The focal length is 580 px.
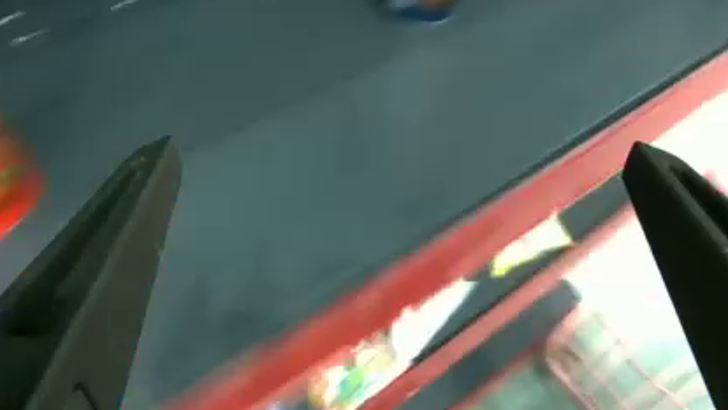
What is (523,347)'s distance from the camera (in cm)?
116.2

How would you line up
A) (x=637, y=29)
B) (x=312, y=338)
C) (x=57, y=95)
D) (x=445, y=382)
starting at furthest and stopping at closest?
(x=445, y=382) > (x=637, y=29) > (x=57, y=95) > (x=312, y=338)

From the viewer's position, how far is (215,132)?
40.1 cm

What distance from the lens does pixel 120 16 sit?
0.452m

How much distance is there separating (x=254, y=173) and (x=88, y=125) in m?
0.125

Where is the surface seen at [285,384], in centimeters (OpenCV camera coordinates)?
(-4.6, 10.5, 33.8)

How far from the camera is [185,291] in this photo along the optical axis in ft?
1.104

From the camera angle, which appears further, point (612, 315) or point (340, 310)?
point (612, 315)

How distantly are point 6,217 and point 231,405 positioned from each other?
0.179 m

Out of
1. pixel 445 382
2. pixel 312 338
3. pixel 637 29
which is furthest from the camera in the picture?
pixel 445 382

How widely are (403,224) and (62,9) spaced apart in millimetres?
301

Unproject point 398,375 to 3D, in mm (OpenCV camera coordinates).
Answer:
(43, 215, 726)

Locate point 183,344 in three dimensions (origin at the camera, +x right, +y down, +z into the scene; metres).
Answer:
(-0.100, 0.077, 0.319)

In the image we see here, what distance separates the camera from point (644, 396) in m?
1.198

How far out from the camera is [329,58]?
17.58 inches

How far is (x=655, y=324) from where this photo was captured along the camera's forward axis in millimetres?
1306

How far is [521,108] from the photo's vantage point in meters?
0.427

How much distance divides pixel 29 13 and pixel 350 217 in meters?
0.280

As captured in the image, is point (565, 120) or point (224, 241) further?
point (565, 120)

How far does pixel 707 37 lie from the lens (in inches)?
19.23

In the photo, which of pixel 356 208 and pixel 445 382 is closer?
pixel 356 208

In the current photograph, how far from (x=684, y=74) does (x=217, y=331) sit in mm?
410
